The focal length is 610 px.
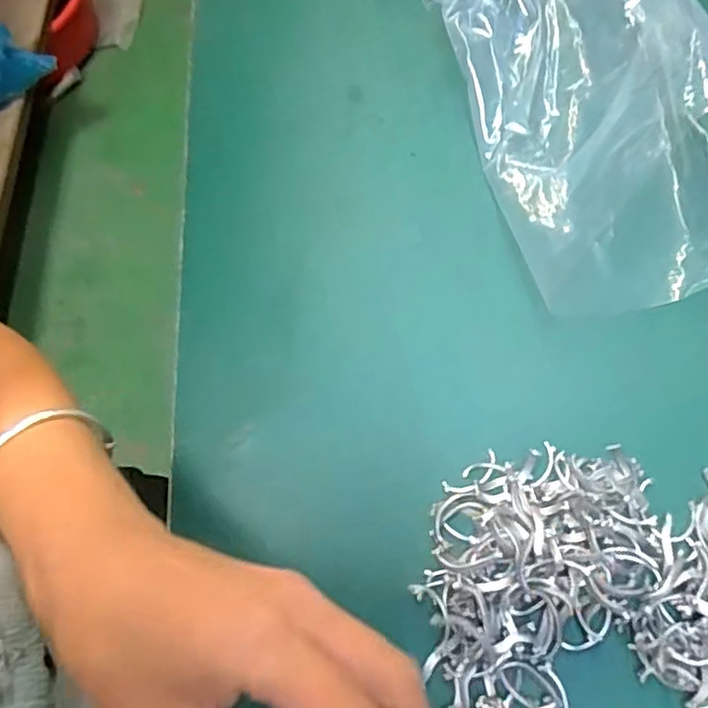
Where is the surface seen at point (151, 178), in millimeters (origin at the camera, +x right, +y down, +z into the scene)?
(-450, -398, 1345)

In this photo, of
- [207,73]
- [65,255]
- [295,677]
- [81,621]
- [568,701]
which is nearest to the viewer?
[295,677]

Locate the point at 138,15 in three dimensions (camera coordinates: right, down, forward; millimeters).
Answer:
(-537, -850, 1461)

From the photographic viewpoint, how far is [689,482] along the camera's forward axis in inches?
13.10

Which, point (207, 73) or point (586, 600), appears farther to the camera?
point (207, 73)

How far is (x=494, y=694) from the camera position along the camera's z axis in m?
0.304

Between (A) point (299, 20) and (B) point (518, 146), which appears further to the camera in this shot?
(A) point (299, 20)

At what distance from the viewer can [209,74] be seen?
0.475 meters

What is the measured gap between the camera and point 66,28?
4.452ft

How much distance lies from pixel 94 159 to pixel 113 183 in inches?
3.03

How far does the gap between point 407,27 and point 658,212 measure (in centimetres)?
24.9

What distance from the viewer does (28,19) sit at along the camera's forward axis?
136.9cm

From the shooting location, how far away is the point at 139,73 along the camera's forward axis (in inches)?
56.19

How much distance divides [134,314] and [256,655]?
120.3 cm

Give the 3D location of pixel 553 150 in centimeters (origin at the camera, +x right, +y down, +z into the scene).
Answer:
(14.0, -14.4, 40.6)

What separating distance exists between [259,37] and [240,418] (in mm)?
319

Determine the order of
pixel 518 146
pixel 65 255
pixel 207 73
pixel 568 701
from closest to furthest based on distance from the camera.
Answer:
pixel 568 701, pixel 518 146, pixel 207 73, pixel 65 255

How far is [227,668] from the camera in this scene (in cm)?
18.3

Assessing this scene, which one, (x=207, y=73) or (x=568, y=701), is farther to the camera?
(x=207, y=73)

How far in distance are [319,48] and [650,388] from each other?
362 mm

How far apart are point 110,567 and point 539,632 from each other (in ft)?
0.669

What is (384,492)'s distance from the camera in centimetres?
35.6

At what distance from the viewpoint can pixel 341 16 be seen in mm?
483
